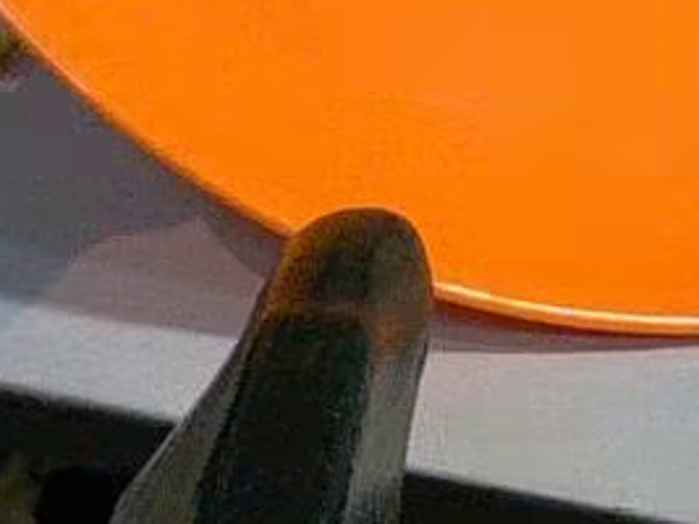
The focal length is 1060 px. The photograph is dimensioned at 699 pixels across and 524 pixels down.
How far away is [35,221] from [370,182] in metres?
0.067

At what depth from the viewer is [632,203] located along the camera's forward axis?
0.198m

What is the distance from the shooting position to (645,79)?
0.704 ft

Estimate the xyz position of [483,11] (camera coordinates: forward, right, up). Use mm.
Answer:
(206, 27, 50)

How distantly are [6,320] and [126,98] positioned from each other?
45mm

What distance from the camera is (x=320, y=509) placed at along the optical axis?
63mm

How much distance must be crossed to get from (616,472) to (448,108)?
0.073 meters

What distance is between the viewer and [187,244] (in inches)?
7.91

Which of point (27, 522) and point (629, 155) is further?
point (27, 522)

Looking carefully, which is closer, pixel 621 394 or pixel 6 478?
pixel 621 394

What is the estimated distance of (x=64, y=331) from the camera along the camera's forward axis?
18.4 cm

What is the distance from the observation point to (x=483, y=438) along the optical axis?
0.166m

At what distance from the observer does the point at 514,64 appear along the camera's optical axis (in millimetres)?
204

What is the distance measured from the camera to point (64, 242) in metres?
0.202

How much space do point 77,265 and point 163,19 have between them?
0.159 feet

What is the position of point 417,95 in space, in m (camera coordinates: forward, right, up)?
(0.193, 0.013, 0.031)

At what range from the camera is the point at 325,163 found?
0.181m

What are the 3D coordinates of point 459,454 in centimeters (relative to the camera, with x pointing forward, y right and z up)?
(16.3, 1.7, -2.9)

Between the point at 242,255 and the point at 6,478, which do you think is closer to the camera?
the point at 242,255

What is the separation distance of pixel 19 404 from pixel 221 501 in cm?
11.9

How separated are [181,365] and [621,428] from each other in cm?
7.2
